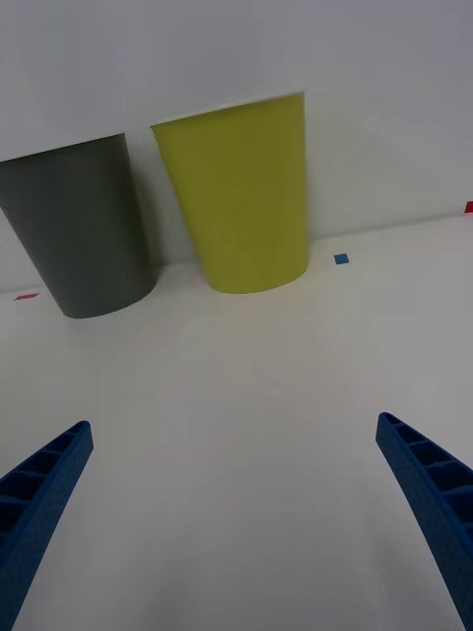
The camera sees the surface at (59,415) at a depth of 37 cm.
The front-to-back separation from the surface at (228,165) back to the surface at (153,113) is 15 cm.
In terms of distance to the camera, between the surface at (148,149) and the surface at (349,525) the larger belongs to the surface at (148,149).
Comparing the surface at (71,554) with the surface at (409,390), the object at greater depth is the surface at (409,390).
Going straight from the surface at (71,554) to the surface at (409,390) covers 27 cm.
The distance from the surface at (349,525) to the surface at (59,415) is 28 cm.
